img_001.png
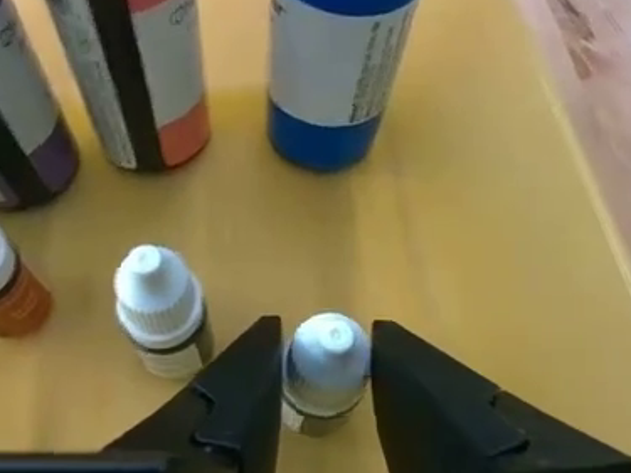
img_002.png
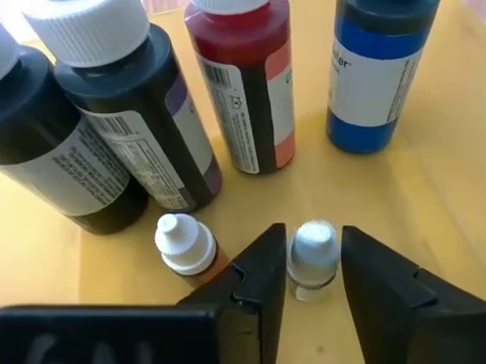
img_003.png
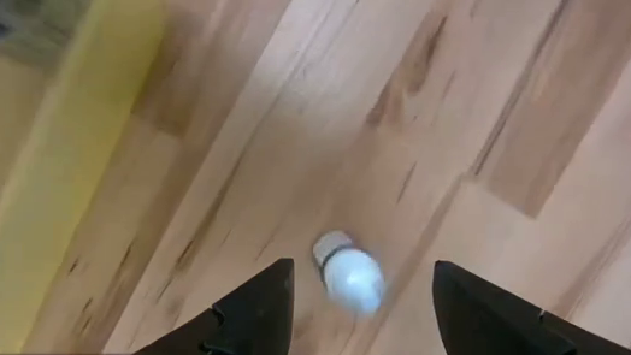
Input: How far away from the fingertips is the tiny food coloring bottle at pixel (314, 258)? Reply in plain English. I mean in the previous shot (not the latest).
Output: roughly 1.3cm
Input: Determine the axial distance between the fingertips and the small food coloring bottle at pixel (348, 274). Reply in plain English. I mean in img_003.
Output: Looks like 0.7cm.
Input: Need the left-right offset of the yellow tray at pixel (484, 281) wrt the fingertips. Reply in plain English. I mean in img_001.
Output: Probably 4.5cm to the right.
